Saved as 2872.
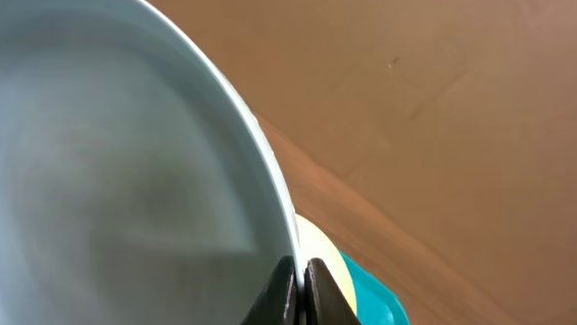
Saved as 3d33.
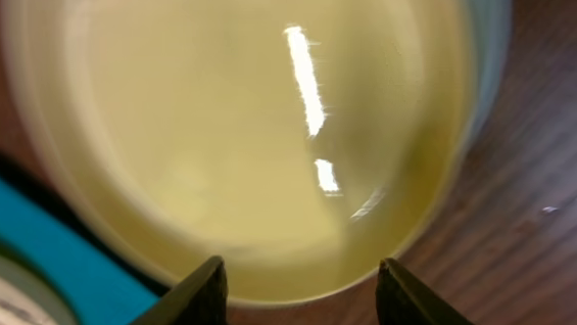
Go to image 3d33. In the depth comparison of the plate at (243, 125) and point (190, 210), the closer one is the plate at (243, 125).
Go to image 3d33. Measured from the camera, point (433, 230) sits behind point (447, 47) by 3.8 cm.
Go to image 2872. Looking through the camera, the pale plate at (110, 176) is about 12.3 cm away.
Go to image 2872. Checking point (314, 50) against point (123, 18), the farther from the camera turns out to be point (314, 50).
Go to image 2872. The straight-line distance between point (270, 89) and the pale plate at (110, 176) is 50.4 cm.
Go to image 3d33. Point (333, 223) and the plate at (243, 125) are 6.9 cm apart.
